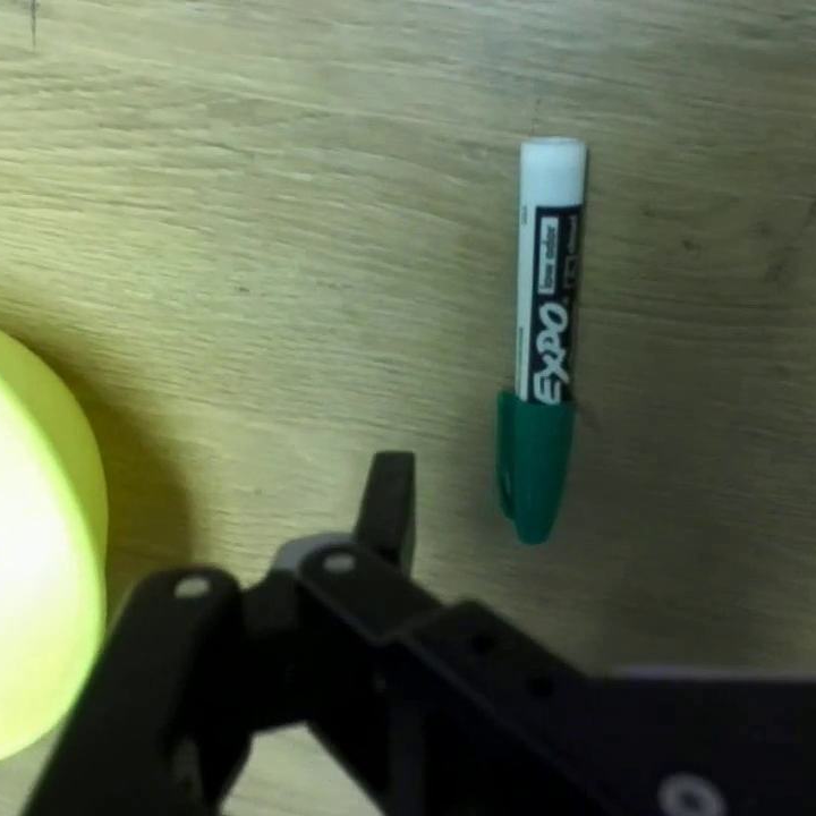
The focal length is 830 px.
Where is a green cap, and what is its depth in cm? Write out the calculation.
Position in the image: (535, 426)
Edge pixels: (497, 467), (566, 469)
Apparent span = √((566 - 497)² + (469 - 467)²) = 69 px
Real span ≈ 2.3 cm
Distance = focal length × real span / apparent span = 830 × 2.3 / 69 = 27.7 cm
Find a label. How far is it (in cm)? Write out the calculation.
Position in the image: (555, 219)
Edge pixels: (547, 404), (557, 208)
Apparent span = √((557 - 547)² + (404 - 208)²) = 196 px
Real span ≈ 6.0 cm
Distance = focal length × real span / apparent span = 830 × 6.0 / 196 = 25.4 cm
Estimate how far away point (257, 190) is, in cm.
25.7
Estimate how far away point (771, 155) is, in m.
0.23
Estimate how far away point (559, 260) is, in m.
0.24
